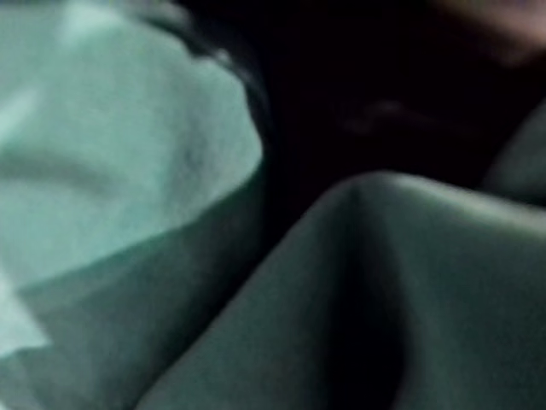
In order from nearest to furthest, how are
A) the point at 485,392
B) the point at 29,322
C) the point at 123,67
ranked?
1. the point at 485,392
2. the point at 29,322
3. the point at 123,67

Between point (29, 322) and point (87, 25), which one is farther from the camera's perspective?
point (87, 25)

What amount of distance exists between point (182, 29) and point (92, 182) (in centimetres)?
5.5

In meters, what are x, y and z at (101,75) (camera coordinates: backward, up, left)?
(-0.070, 0.037, 0.049)

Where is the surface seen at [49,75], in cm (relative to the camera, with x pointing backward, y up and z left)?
(-6.8, 3.6, 6.1)

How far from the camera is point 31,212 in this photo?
5.8 centimetres

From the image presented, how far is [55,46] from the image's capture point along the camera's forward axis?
7.0cm

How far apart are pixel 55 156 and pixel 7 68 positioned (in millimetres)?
31

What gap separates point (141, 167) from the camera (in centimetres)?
6.3

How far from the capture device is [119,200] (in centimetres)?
6.0

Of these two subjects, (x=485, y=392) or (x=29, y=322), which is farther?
(x=29, y=322)

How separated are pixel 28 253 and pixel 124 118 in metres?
0.04

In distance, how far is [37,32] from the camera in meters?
0.07

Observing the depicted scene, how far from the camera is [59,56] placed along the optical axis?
0.07 m

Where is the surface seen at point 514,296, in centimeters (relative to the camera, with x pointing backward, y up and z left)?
(-3.3, -1.1, -3.0)

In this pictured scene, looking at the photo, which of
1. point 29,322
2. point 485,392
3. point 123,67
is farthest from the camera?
point 123,67

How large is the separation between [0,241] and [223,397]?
5.7 centimetres

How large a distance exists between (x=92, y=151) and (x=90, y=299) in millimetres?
35

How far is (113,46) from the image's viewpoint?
0.07 metres

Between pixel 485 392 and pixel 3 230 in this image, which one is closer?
pixel 485 392

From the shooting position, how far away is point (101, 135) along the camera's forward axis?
0.215 feet

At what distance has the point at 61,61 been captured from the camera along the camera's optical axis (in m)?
0.07

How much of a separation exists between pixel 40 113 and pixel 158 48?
0.115ft
